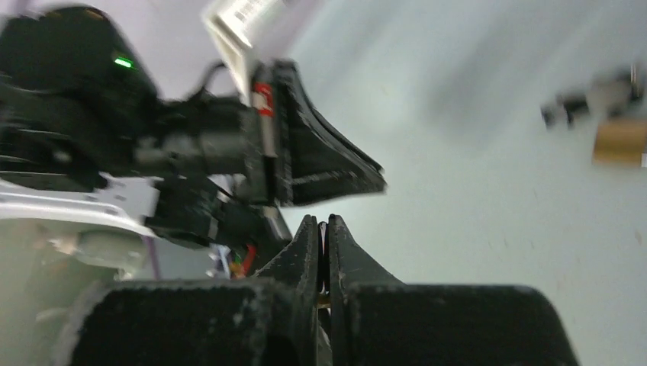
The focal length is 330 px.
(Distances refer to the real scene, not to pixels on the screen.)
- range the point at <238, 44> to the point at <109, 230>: 69.9 centimetres
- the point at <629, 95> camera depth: 22.6 centimetres
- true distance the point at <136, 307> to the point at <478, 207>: 29.3 centimetres
